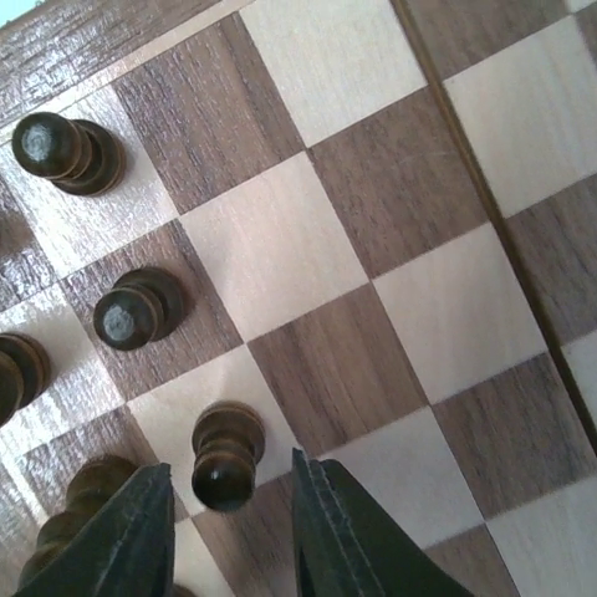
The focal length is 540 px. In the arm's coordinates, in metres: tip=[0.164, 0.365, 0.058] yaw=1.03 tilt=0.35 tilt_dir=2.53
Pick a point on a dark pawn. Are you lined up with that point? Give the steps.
Dark pawn: pixel (229, 428)
Where the gripper would land: (244, 492)
Offset right in the image ≈ -0.003 m
Offset up in the image ≈ 0.007 m
Image right, in the arm's axes = (cos(yaw), sin(yaw)) = (cos(1.03), sin(1.03)) = (0.515, 0.857)
Image up, in the arm's axes = (-sin(yaw), cos(yaw)) = (-0.857, 0.515)
Move = offset right × image right + offset up × image up = -0.003 × (0.515, 0.857) + 0.007 × (-0.857, 0.515) = (-0.008, 0.001) m
New position = tip + move = (0.164, 0.365) + (-0.008, 0.001) = (0.156, 0.366) m
Distance to move = √((-0.008)² + 0.001²) = 0.008 m
Lined up (within 0.02 m)? 0.008 < 0.02, so yes
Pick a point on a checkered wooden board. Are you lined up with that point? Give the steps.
Checkered wooden board: pixel (445, 212)
Where the gripper would land: (244, 492)
Offset right in the image ≈ 0.043 m
Offset up in the image ≈ 0.050 m
Image right, in the arm's axes = (cos(yaw), sin(yaw)) = (cos(1.03), sin(1.03)) = (0.515, 0.857)
Image up, in the arm's axes = (-sin(yaw), cos(yaw)) = (-0.857, 0.515)
Move = offset right × image right + offset up × image up = 0.043 × (0.515, 0.857) + 0.050 × (-0.857, 0.515) = (-0.021, 0.063) m
New position = tip + move = (0.164, 0.365) + (-0.021, 0.063) = (0.143, 0.428) m
Distance to move = √((-0.021)² + 0.063²) = 0.066 m
Lined up (within 0.02 m)? 0.066 ≥ 0.02, so no
